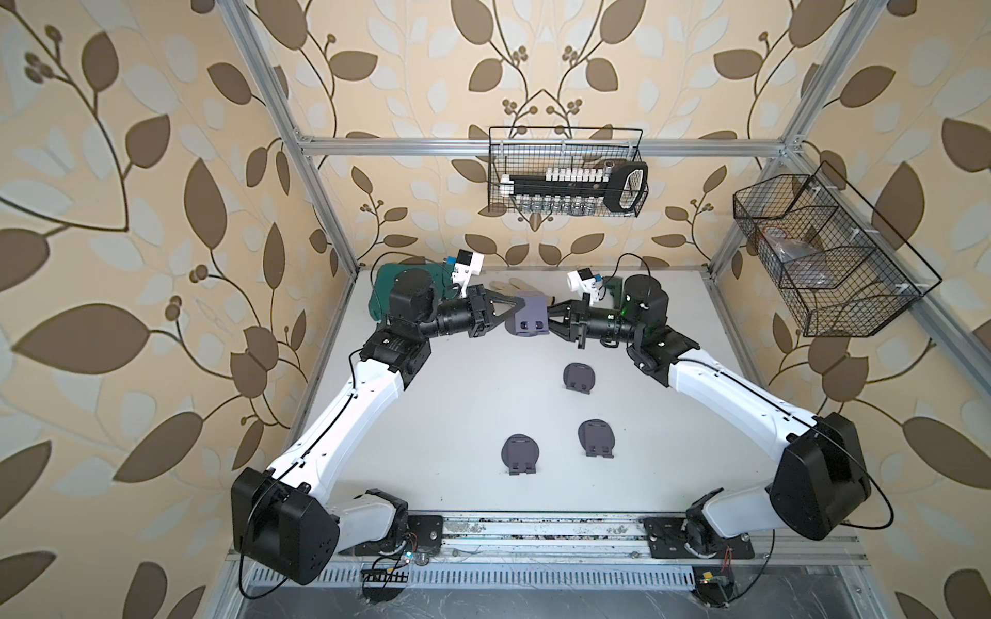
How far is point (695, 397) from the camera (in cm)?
55.9
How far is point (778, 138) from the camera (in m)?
0.92
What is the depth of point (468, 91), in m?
0.85
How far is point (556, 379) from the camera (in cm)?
97.2
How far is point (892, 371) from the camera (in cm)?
68.4
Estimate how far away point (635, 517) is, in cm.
78.4
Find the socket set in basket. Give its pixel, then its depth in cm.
(620, 186), 85.1 cm
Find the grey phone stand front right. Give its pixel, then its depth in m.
(595, 436), 0.880 m
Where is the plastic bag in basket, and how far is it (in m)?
(805, 265), 0.713 m
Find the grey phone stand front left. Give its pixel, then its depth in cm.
(520, 453), 85.5 cm
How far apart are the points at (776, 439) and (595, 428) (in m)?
0.47
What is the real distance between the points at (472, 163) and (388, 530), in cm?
82.2
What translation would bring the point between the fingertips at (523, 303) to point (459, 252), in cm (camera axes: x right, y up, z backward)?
-11.1, 8.9, 0.8
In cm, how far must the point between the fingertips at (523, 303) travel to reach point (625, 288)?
17.3
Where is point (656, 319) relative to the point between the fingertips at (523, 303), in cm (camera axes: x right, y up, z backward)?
21.1, -2.6, 6.0
